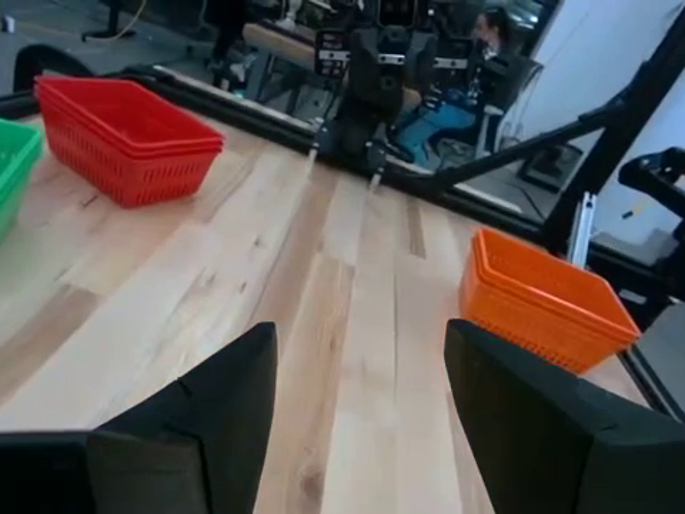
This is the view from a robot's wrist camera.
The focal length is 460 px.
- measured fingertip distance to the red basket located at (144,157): 345 millimeters.
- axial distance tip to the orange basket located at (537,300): 294 millimeters.
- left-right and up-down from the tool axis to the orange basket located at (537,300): 192 millimeters to the right and 124 millimeters down.
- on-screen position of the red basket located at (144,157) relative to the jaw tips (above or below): Above.
